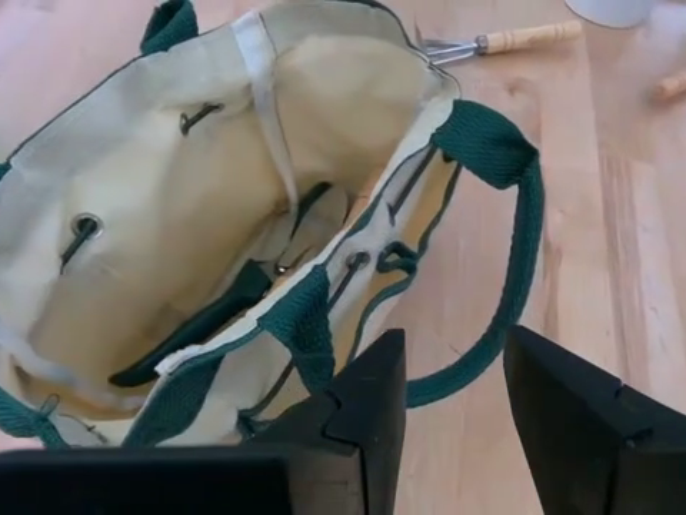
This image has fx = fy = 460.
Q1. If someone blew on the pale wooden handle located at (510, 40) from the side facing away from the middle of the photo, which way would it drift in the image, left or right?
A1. left

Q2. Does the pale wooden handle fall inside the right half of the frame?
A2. yes

